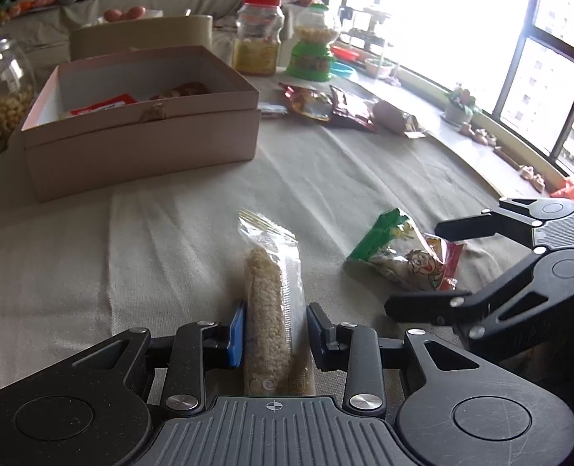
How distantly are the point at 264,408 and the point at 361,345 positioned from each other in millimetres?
39

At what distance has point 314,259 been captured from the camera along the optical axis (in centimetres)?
20.1

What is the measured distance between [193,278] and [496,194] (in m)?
0.357

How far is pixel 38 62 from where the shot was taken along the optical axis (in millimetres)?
992

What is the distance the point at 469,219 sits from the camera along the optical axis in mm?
218

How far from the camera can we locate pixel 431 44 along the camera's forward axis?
249.9 centimetres

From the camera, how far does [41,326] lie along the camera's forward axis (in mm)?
127

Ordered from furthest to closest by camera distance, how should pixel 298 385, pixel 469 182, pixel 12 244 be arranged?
pixel 469 182 > pixel 12 244 > pixel 298 385

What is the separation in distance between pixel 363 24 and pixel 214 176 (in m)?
3.852

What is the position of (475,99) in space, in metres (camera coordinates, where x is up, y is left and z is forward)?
(1.154, -1.636, 2.162)

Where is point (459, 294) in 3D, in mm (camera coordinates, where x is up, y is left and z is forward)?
(-31, -88, 140)

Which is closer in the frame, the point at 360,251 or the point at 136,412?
the point at 136,412

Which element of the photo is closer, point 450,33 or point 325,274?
point 325,274

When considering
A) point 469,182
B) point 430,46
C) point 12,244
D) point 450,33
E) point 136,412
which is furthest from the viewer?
point 430,46

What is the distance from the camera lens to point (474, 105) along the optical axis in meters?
2.175

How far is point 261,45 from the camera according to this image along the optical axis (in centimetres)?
45.1

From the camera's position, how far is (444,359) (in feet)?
0.260

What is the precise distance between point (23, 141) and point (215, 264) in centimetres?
17.2

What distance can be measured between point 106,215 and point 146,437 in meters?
0.190

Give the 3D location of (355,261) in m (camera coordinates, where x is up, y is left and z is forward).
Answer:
(-0.019, -0.046, 0.206)

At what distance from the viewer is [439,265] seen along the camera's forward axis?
0.605ft

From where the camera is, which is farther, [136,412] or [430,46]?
[430,46]

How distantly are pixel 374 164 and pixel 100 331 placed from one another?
0.288 metres
